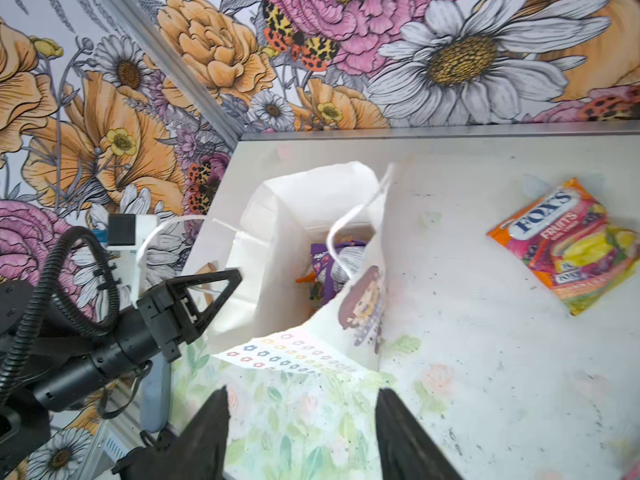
Input: The bag near (274, 237) sits on which side of the fingers, left or right?
Output: left
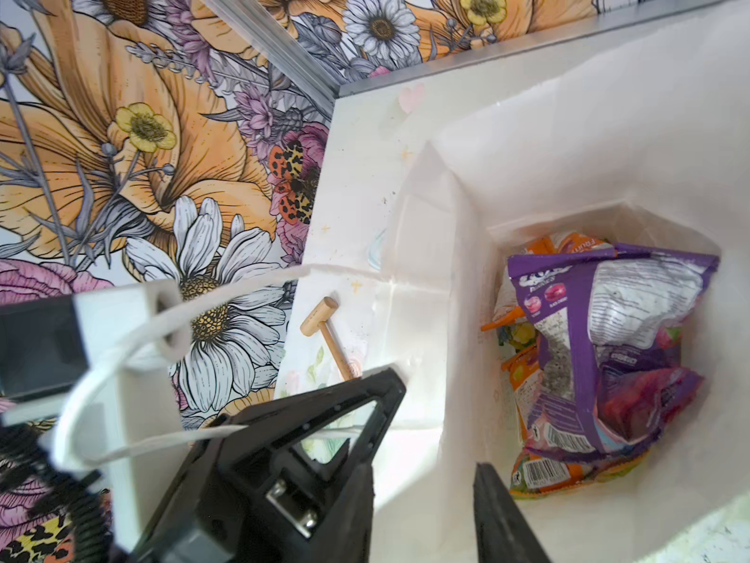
Input: The purple snack packet sits on which side of the fingers, left or right?
Output: right
